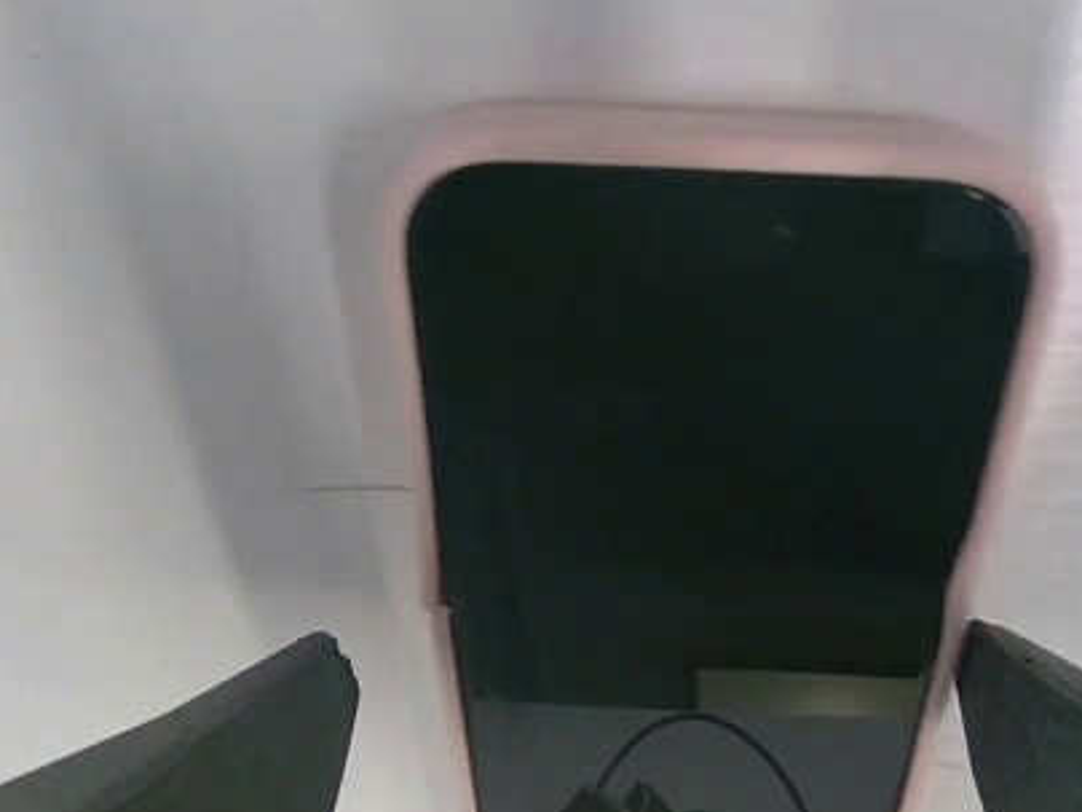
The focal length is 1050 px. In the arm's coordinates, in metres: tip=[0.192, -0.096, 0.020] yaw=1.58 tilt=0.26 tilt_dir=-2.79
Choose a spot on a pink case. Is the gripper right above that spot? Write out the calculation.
Pink case: pixel (491, 132)
Where the gripper would land: (655, 646)
Error right in the picture ≈ -0.016 m
Error up in the picture ≈ 0.071 m
Picture right, in the arm's axes = (cos(yaw), sin(yaw)) = (cos(1.58), sin(1.58)) = (-0.009, 1.000)
Picture up, in the arm's axes = (-sin(yaw), cos(yaw)) = (-1.000, -0.009)
Move = error right × picture right + error up × picture up = -0.016 × (-0.009, 1.000) + 0.071 × (-1.000, -0.009) = (-0.071, -0.017) m
New position = tip + move = (0.192, -0.096) + (-0.071, -0.017) = (0.121, -0.113) m
Distance to move = √((-0.071)² + (-0.017)²) = 0.073 m
Lined up (within 0.02 m)? 0.073 ≥ 0.02, so no
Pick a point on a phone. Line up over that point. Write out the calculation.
Phone: pixel (719, 349)
Where the gripper would land: (655, 646)
Error right in the picture ≈ 0.008 m
Error up in the picture ≈ 0.048 m
Picture right, in the arm's axes = (cos(yaw), sin(yaw)) = (cos(1.58), sin(1.58)) = (-0.009, 1.000)
Picture up, in the arm's axes = (-sin(yaw), cos(yaw)) = (-1.000, -0.009)
Move = error right × picture right + error up × picture up = 0.008 × (-0.009, 1.000) + 0.048 × (-1.000, -0.009) = (-0.048, 0.008) m
New position = tip + move = (0.192, -0.096) + (-0.048, 0.008) = (0.144, -0.088) m
Distance to move = √((-0.048)² + 0.008²) = 0.049 m
Already lined up (within 0.02 m)? 0.049 ≥ 0.02, so no
